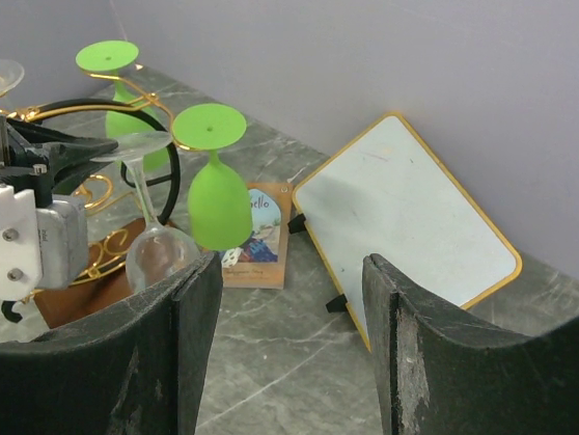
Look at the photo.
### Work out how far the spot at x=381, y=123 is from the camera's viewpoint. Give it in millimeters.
Roughly 607 millimeters

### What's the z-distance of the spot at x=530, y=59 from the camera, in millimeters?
Roughly 435 millimeters

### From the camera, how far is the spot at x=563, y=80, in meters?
Roughly 0.426 meters

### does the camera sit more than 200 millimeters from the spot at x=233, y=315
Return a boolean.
True

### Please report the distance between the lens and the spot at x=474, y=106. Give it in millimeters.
Roughly 514 millimeters

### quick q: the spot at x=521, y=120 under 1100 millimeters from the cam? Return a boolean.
True

